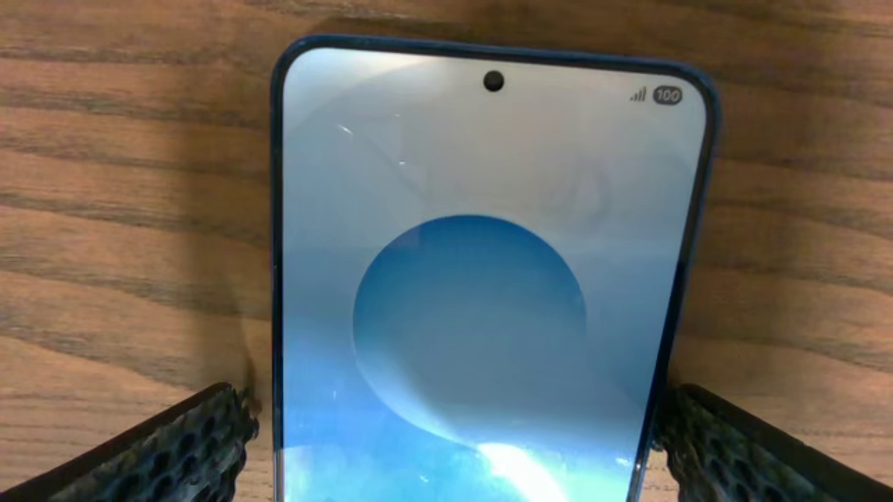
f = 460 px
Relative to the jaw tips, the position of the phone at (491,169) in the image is higher.
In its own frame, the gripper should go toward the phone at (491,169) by 0.8 centimetres right and 5.1 centimetres up.
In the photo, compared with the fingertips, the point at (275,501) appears lower.
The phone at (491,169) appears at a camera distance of 7.6 centimetres.
